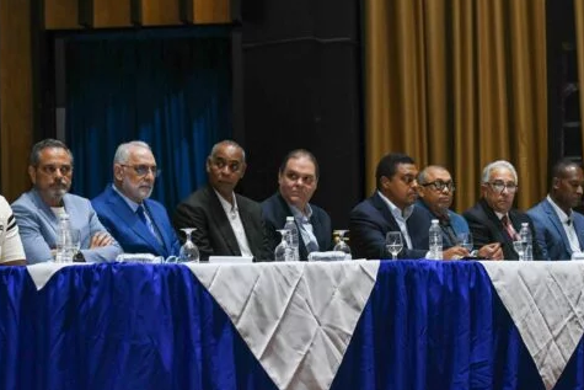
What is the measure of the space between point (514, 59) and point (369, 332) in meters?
4.92

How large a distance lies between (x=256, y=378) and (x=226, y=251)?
1810mm

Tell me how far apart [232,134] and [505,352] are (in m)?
4.34

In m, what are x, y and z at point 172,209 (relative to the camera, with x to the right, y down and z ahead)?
(-0.74, 0.09, 12.03)

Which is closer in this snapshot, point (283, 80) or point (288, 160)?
point (288, 160)

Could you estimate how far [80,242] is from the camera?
7302mm

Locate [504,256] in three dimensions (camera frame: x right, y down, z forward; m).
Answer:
(1.01, 0.29, 9.15)

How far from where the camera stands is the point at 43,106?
1201 cm

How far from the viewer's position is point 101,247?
281 inches

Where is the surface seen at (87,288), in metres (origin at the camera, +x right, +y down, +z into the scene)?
(-0.66, 0.30, 6.26)

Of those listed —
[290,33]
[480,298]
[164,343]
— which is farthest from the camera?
[290,33]

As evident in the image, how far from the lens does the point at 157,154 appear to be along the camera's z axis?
12041 millimetres

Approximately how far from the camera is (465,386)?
7310mm

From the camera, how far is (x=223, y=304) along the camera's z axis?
252 inches

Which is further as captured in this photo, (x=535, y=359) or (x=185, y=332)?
(x=535, y=359)

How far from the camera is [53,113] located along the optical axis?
12042mm

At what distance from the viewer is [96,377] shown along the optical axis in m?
6.23

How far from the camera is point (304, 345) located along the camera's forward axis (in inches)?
264

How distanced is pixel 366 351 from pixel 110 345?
1119mm

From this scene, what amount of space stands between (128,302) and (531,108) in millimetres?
5883

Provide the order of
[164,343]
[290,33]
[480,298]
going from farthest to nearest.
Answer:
[290,33] → [480,298] → [164,343]

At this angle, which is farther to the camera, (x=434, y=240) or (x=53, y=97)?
(x=53, y=97)

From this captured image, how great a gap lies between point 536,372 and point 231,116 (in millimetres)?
4538
